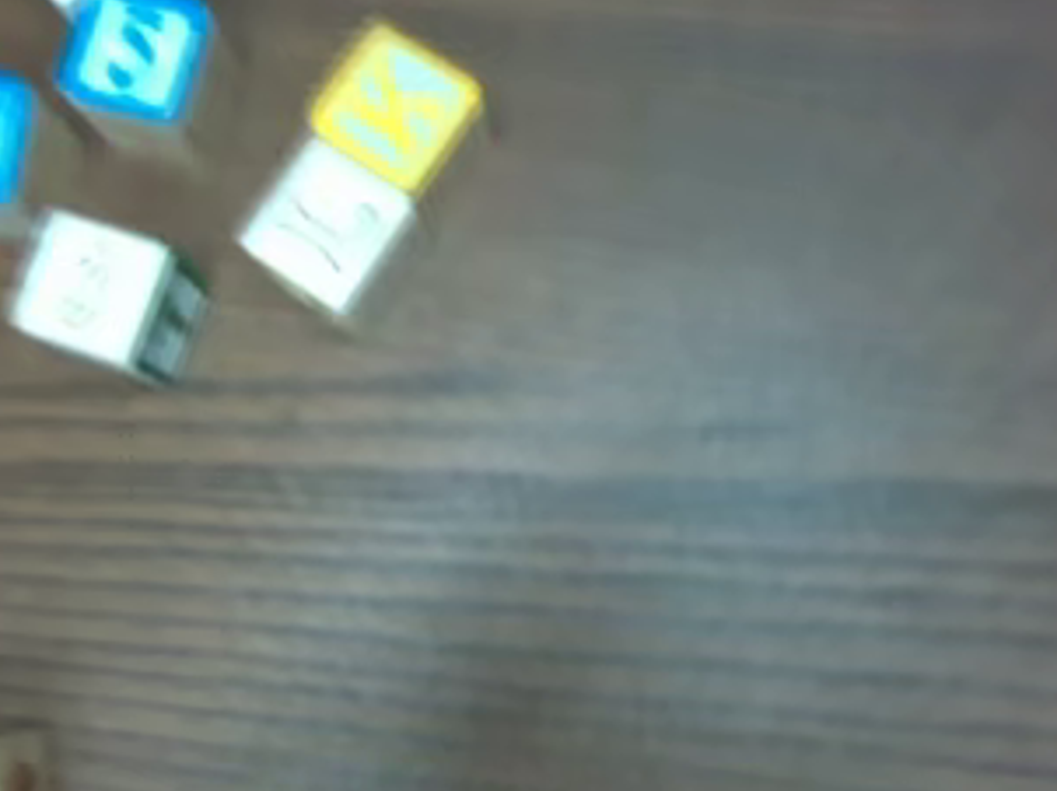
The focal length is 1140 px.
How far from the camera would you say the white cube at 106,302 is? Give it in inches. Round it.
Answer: 10
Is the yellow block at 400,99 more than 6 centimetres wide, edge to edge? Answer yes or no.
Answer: No.
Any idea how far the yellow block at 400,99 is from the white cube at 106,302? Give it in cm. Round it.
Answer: 8
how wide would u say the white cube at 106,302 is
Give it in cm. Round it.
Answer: 3
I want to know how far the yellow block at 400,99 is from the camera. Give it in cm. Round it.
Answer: 25
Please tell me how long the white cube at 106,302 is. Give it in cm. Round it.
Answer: 4
